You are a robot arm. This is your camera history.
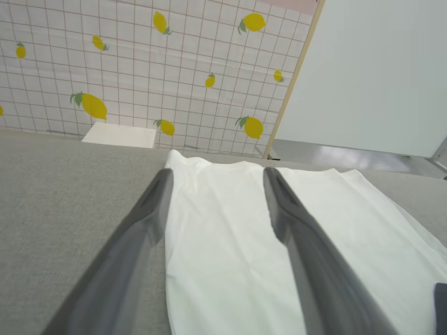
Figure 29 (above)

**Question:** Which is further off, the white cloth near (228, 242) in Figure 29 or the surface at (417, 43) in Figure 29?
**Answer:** the surface at (417, 43) in Figure 29

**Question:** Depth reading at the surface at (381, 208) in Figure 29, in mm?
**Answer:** 348 millimetres

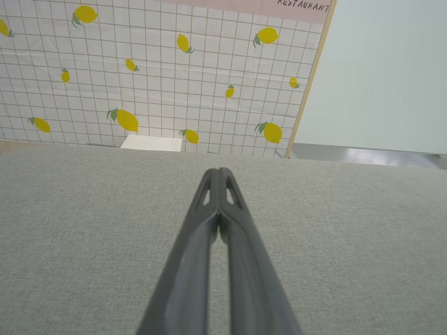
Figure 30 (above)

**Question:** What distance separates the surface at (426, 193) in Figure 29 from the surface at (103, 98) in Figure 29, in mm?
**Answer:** 862 millimetres

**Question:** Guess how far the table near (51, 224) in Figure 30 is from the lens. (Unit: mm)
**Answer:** 246 millimetres

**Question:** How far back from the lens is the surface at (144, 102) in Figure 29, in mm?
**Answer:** 748 millimetres

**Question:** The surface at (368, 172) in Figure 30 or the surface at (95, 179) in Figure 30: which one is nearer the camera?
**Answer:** the surface at (95, 179) in Figure 30

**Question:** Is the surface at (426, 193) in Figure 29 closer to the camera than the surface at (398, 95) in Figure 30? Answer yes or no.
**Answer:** yes

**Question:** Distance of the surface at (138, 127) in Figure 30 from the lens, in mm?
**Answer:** 854 millimetres

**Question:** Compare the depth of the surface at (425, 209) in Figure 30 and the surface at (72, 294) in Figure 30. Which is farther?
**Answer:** the surface at (425, 209) in Figure 30

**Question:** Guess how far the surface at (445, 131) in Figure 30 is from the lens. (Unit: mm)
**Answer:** 1180 millimetres

